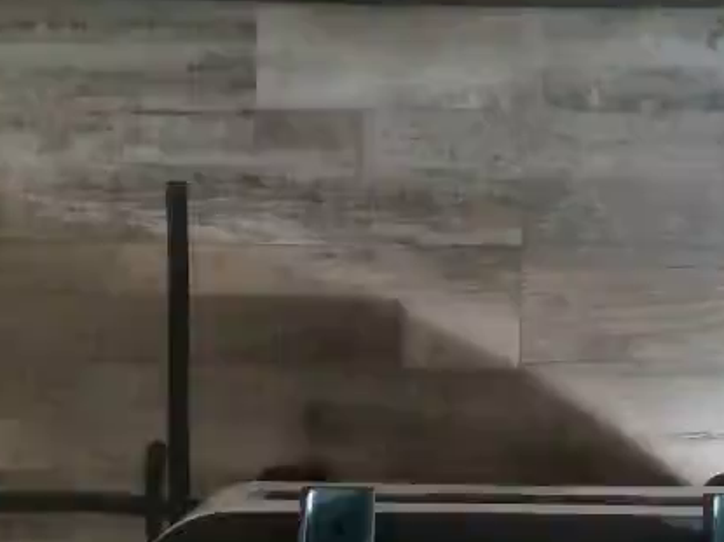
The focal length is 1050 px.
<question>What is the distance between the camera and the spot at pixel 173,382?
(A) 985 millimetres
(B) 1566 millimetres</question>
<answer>(A) 985 millimetres</answer>
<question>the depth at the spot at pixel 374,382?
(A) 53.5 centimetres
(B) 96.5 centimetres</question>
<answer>(B) 96.5 centimetres</answer>
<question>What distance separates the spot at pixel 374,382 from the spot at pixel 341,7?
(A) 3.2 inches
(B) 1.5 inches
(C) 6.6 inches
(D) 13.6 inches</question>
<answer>(D) 13.6 inches</answer>
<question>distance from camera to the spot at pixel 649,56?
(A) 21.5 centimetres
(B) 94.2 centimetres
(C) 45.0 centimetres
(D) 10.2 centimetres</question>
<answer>(B) 94.2 centimetres</answer>
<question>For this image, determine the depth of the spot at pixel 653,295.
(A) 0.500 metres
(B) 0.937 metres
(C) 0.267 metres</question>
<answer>(B) 0.937 metres</answer>
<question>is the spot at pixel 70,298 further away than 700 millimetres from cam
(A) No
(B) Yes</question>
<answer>(B) Yes</answer>
